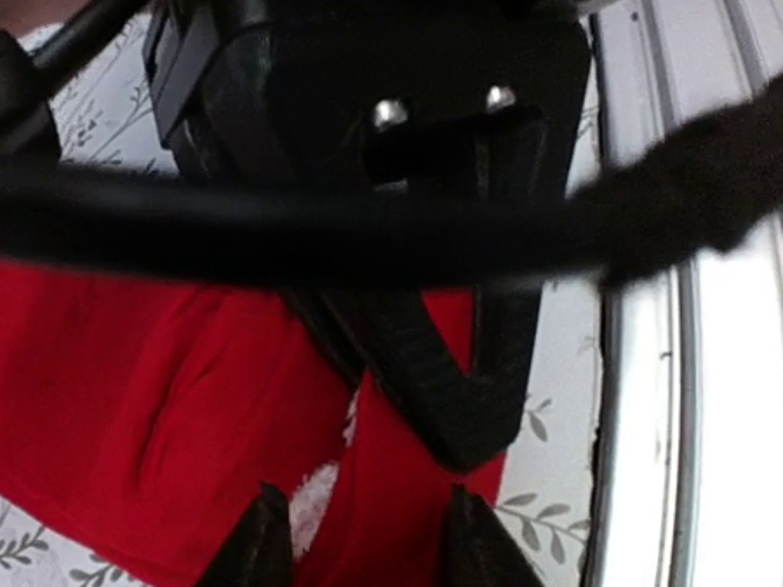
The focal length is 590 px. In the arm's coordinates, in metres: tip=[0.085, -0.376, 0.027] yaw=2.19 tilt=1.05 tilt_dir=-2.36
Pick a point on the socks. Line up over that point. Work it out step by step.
Socks: pixel (113, 403)
Going straight down, the gripper lands at: (369, 518)
Offset right in the picture ≈ -0.067 m
Offset up in the picture ≈ 0.027 m
Picture right, in the arm's axes = (cos(yaw), sin(yaw)) = (cos(2.19), sin(2.19)) = (-0.580, 0.814)
Picture up, in the arm's axes = (-sin(yaw), cos(yaw)) = (-0.814, -0.580)
Move = offset right × picture right + offset up × picture up = -0.067 × (-0.580, 0.814) + 0.027 × (-0.814, -0.580) = (0.017, -0.070) m
New position = tip + move = (0.085, -0.376) + (0.017, -0.070) = (0.102, -0.446) m
Distance to move = √(0.017² + (-0.070)²) = 0.072 m
Lined up before the move (within 0.02 m)? 0.072 ≥ 0.02, so no
